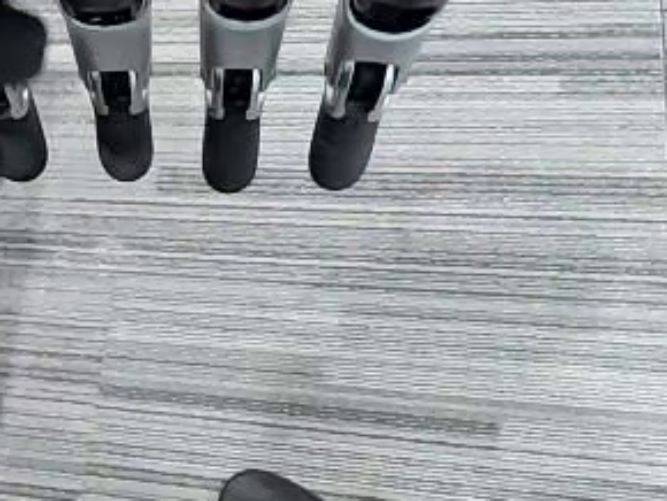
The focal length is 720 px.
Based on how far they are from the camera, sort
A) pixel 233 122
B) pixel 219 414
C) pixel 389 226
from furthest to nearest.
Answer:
pixel 389 226 → pixel 219 414 → pixel 233 122

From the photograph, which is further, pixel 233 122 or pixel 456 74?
pixel 456 74

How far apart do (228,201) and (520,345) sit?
277mm

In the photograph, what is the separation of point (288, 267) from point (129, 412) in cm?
18.8

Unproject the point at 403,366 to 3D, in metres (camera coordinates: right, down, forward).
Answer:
(0.057, 0.097, 0.620)

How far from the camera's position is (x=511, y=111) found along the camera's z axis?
2.351 feet

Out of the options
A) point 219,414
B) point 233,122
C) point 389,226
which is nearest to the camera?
point 233,122

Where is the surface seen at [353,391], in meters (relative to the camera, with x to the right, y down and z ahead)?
(0.016, 0.117, 0.608)

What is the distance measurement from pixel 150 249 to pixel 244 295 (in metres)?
0.099

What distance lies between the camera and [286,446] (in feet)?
1.919

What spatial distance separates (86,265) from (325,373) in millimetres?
240

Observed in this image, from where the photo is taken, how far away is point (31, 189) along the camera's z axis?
674 mm

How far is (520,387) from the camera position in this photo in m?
0.620

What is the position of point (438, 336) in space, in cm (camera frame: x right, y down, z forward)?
(8.4, 7.3, 63.2)

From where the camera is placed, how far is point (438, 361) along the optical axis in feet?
2.046

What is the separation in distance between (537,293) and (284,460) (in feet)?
0.826

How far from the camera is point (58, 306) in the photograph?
62.8cm

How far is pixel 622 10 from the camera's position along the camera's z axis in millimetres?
758

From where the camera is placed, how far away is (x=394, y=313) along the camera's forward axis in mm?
638

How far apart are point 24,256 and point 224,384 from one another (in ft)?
0.761

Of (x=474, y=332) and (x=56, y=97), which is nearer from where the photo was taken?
(x=474, y=332)

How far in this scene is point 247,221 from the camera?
0.662m

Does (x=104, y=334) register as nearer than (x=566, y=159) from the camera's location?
Yes
